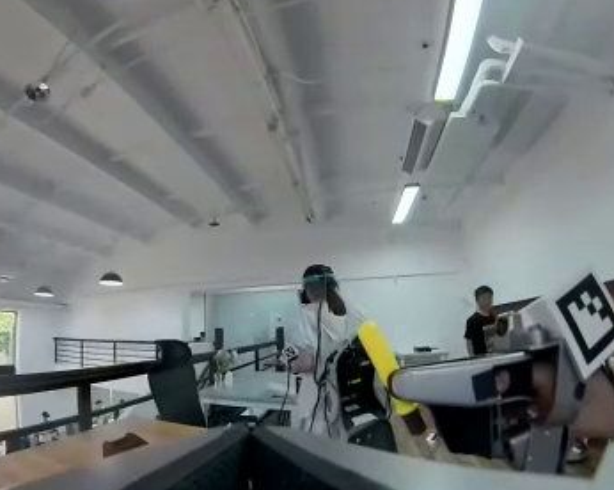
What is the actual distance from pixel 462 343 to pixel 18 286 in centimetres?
1012.7

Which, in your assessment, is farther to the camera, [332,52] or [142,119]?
[142,119]

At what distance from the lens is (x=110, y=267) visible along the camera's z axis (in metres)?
5.882

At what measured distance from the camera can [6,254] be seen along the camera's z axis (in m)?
3.950

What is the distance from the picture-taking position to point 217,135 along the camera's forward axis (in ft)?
11.061

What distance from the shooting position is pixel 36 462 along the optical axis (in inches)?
15.22

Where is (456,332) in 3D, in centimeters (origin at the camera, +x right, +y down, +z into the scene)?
(286.8, 152.9, 476.1)

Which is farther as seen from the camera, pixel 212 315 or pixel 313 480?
pixel 212 315

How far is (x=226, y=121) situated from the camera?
3.154 m

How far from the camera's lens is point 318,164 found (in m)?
4.014

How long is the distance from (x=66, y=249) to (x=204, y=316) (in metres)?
4.125

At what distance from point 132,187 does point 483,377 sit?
16.204 feet

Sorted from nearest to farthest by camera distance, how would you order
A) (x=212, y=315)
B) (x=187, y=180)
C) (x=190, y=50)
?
(x=190, y=50), (x=187, y=180), (x=212, y=315)

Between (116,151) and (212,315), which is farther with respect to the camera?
(212,315)

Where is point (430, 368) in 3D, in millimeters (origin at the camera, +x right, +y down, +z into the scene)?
(96, 88, 187)

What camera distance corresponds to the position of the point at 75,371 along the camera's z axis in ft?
2.773

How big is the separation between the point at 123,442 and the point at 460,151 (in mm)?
4324

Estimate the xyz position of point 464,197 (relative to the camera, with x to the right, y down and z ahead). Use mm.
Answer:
(2709, -852, 4577)

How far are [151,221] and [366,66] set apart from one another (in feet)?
16.998

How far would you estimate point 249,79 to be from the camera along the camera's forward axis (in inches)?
100.14

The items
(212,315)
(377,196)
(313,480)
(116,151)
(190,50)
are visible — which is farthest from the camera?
(212,315)

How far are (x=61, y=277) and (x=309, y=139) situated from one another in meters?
7.241

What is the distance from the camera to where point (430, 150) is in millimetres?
2677
